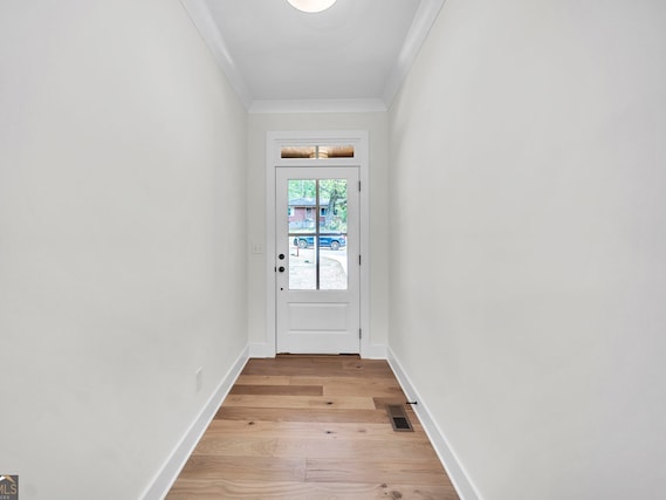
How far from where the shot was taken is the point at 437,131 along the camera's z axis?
1.91m

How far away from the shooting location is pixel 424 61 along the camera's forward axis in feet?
6.92

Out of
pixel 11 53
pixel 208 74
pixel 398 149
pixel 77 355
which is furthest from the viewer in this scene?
pixel 398 149

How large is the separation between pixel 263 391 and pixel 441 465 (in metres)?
1.38

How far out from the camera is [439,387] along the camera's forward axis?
1.88 meters

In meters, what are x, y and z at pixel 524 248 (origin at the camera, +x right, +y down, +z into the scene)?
(0.62, 0.00, 1.10)

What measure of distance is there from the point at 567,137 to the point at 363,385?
2.32 m

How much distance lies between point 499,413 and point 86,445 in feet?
4.68

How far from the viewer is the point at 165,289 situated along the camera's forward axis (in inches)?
60.2

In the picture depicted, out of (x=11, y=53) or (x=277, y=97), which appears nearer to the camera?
(x=11, y=53)

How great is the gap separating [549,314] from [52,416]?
1.44 meters

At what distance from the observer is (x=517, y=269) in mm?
1142

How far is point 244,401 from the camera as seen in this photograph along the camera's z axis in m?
2.41

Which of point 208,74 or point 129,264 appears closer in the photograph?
point 129,264

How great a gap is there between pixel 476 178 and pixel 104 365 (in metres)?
1.61

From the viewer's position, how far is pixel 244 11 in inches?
77.4

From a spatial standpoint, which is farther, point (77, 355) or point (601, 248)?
point (77, 355)

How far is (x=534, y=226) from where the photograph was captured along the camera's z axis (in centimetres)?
105

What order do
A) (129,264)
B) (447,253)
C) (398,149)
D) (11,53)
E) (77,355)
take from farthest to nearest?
(398,149), (447,253), (129,264), (77,355), (11,53)

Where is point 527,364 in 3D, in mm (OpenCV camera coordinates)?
(624, 370, 1089)

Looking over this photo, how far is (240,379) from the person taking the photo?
2.78 metres

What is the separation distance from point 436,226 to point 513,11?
1035mm

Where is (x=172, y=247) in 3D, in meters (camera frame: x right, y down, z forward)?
(-0.80, -0.01, 1.60)
